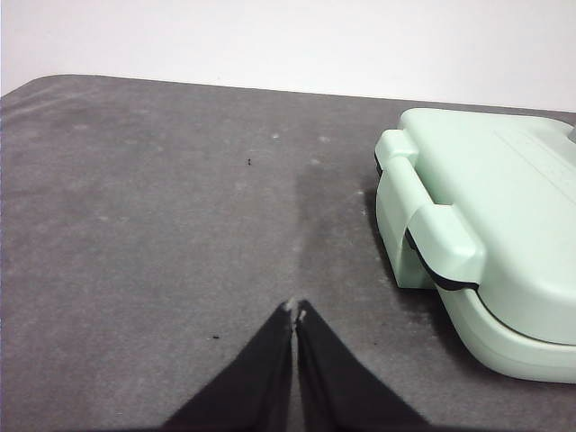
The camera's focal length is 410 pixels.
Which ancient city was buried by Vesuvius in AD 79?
Pompeii
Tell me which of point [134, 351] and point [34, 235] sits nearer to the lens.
Between point [134, 351] and point [34, 235], the lens is nearest to point [134, 351].
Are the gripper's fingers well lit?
No, they are very dark and show little detail.
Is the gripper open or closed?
The gripper looks closed, with its dark fingertips together.
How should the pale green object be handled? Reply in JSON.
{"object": "pale green hinged appliance", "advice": "Check that it is cool and unplugged, then hold it steady by the base and lift the lid gently."}
